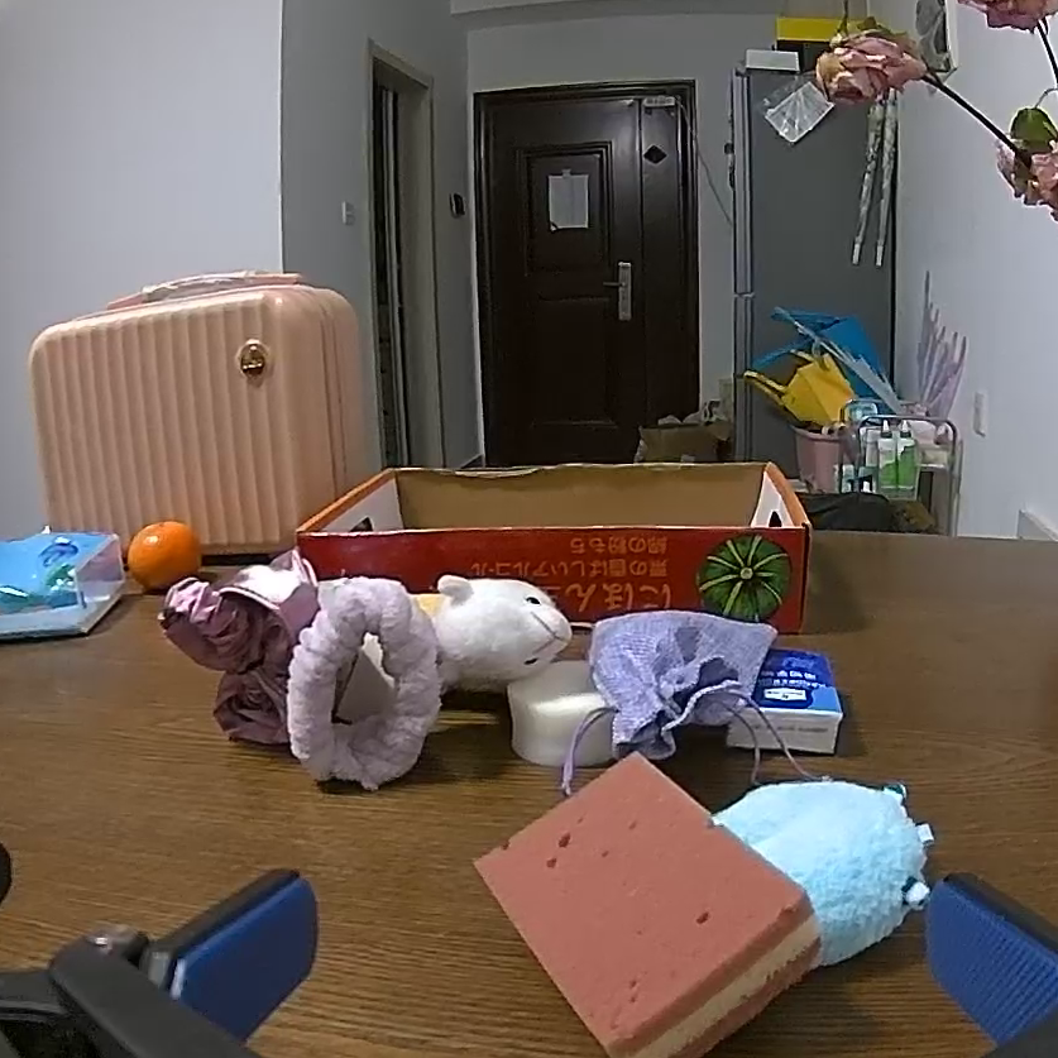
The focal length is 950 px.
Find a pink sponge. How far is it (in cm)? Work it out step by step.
Position in the image: (669, 936)
Endpoints: (555, 983), (742, 844)
Size in the image = sqrt((742 - 555)^2 + (983 - 844)^2) = 233 px
Real size: about 6.7 cm
Distance = focal length * real size / size in the image = 950 * 6.7 / 233 = 27.3 cm
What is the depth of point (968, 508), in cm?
201.6
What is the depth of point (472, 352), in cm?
469.4
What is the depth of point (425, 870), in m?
0.352
